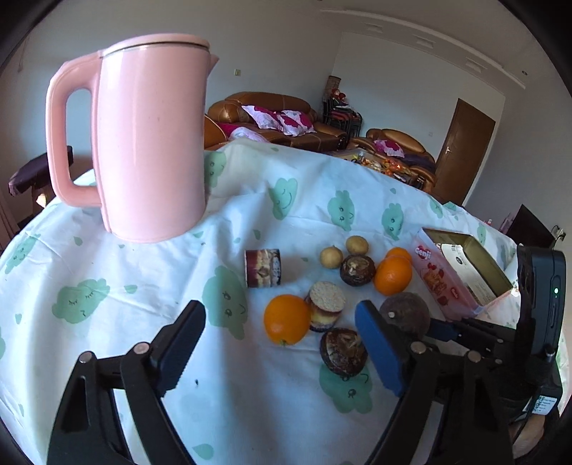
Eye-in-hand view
Q: Compared with the left side of the image, does the right side show more or less of the pink plastic kettle?
A: less
Q: With two side-by-side cameras at this spot, which would have the bigger pixel offset between views: the pink plastic kettle or the dark dried fruit near (x=358, y=268)?
A: the pink plastic kettle
Q: In the camera image, is it false that the pink plastic kettle isn't on the orange near (x=286, y=313)'s left?
A: yes
Q: In a depth image where larger numbers mean farther from the camera, which would have the smaller value, the pink plastic kettle or the dark dried fruit near (x=358, y=268)?
A: the pink plastic kettle
